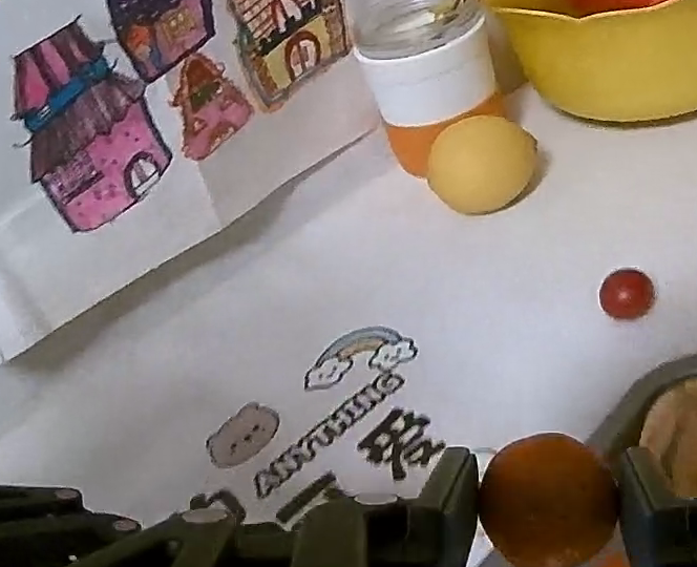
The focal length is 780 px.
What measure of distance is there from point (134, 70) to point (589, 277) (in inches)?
10.67

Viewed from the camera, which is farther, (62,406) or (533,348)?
(62,406)

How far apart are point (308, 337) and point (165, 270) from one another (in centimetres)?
12.0

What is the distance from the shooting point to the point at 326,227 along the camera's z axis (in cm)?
50.8

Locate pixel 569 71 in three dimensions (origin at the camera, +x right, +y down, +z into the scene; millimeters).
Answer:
(130, -129, 450)

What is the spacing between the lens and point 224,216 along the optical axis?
476mm

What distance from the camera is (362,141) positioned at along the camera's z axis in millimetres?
535

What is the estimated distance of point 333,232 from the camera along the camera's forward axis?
49.9 centimetres

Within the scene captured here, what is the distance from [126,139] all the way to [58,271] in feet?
0.277

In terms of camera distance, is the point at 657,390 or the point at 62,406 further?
the point at 62,406

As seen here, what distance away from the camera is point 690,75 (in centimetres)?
42.2

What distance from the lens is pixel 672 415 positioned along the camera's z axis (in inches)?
9.73

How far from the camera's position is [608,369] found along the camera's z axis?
330 millimetres

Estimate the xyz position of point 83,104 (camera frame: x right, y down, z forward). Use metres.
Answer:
(-0.151, -0.096, 0.412)

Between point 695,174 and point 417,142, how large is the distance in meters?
0.173

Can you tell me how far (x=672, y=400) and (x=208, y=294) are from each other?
1.025 ft

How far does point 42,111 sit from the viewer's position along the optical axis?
15.85 inches

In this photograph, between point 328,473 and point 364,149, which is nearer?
point 328,473

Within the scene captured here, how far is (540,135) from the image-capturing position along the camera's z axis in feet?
1.668

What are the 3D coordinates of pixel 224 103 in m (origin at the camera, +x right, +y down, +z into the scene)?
(-0.076, -0.104, 0.453)

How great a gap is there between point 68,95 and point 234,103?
10.2 centimetres

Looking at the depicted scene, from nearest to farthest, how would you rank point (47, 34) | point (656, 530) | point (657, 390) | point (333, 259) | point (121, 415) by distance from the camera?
point (656, 530)
point (657, 390)
point (47, 34)
point (121, 415)
point (333, 259)

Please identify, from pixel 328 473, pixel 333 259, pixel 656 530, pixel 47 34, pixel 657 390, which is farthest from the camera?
pixel 333 259
